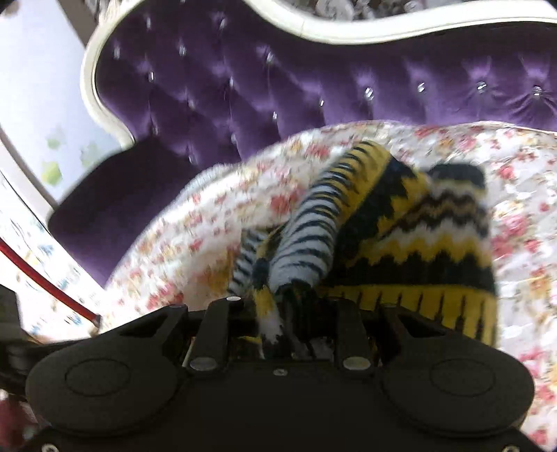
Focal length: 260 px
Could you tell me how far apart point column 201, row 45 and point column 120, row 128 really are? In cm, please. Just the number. 26.3
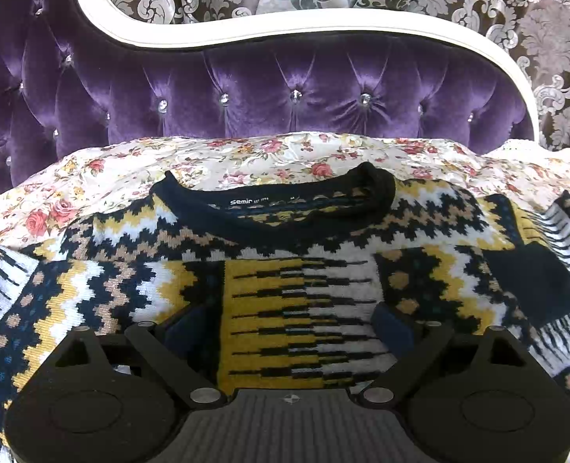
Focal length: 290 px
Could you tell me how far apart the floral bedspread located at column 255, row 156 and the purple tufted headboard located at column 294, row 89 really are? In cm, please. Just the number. 13.5
